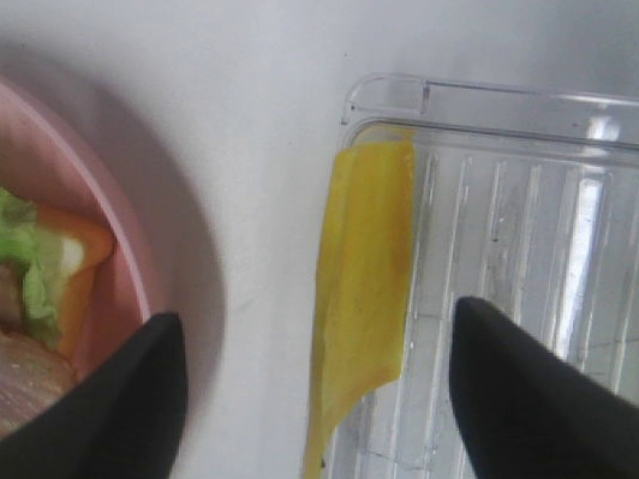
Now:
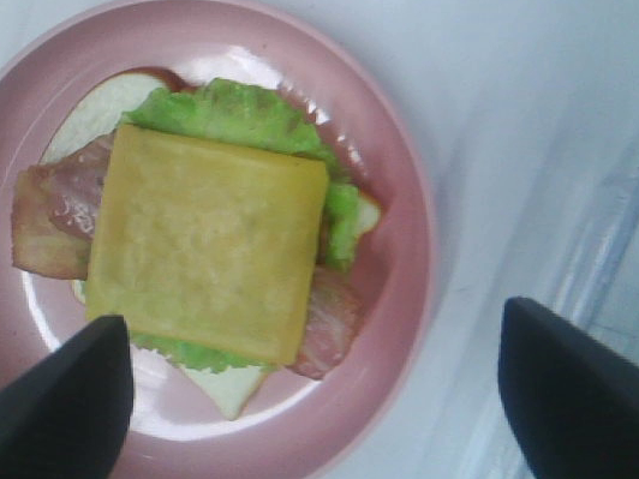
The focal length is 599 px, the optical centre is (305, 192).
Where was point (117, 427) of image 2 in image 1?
on the gripper
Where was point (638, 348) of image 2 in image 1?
hidden
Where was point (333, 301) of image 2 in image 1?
[36, 374]
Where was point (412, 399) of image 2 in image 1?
[220, 448]
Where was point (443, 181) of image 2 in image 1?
[187, 183]
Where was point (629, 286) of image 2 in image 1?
[438, 258]
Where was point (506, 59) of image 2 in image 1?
[217, 15]
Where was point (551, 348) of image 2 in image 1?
on the gripper
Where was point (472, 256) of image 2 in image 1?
[244, 264]
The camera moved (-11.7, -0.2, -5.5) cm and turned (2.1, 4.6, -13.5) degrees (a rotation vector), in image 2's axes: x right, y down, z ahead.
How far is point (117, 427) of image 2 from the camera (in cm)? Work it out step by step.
Match in image 1: it moves with the camera, so can't triangulate
Depth: about 11.0 cm
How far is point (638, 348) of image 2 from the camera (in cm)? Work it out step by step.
Match in image 1: hidden, so can't triangulate
Depth: about 26.0 cm
